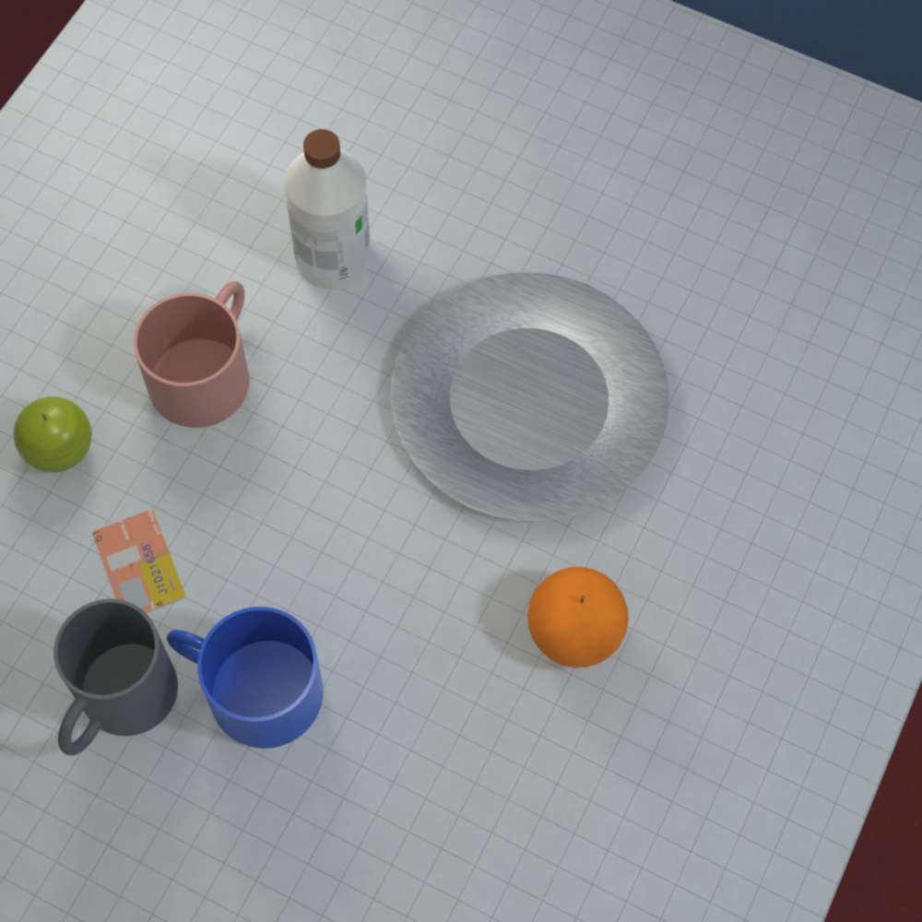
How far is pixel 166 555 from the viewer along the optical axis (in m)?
1.383

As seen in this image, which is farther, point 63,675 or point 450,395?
point 450,395

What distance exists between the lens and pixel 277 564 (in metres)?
1.382

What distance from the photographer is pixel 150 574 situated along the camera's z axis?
1375mm

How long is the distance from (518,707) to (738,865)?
21.1 centimetres

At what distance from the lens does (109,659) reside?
1341 millimetres

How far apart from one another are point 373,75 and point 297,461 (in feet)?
1.361

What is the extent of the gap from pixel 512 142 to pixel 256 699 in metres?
0.587

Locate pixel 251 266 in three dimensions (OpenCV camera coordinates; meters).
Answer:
(-0.191, -0.177, 1.502)

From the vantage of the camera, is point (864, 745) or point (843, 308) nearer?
point (864, 745)

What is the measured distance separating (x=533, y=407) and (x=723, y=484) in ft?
0.581

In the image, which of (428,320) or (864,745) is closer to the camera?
(864,745)

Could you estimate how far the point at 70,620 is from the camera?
125.0 centimetres

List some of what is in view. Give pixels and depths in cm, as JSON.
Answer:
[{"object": "bottle", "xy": [328, 213], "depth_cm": 138.3}, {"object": "mug", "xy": [194, 354], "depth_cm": 145.9}]

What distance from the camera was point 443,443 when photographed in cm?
142.1

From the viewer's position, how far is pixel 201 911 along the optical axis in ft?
4.144

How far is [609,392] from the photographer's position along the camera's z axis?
4.758 ft

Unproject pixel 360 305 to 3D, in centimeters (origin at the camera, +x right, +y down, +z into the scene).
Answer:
(-9.0, -14.0, 148.7)
